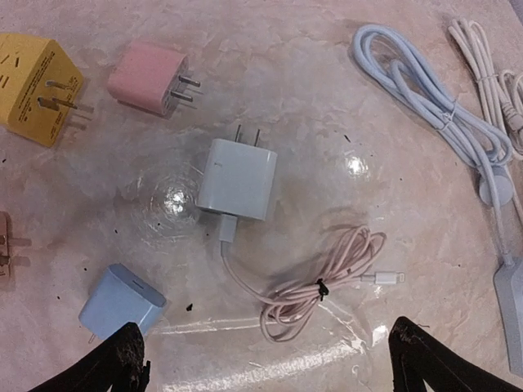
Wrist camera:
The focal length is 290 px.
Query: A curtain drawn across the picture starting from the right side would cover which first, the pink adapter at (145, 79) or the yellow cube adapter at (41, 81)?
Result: the pink adapter
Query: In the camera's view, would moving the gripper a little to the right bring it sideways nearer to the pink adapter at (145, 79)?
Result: no
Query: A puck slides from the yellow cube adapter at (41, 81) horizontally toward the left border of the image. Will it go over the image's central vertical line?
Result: no
